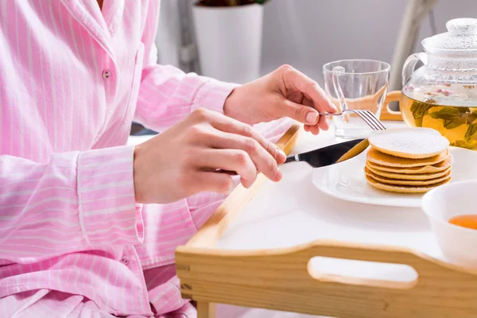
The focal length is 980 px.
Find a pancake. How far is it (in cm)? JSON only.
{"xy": [404, 187], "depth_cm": 106.6}
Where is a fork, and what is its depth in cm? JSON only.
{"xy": [363, 116], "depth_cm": 125.5}
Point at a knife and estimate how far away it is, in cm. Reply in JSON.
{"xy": [324, 154], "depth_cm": 113.8}
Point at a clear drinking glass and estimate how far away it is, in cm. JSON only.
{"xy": [355, 92], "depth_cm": 127.5}
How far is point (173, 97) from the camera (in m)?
1.413
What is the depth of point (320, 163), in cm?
113.9
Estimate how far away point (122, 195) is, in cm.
99.3
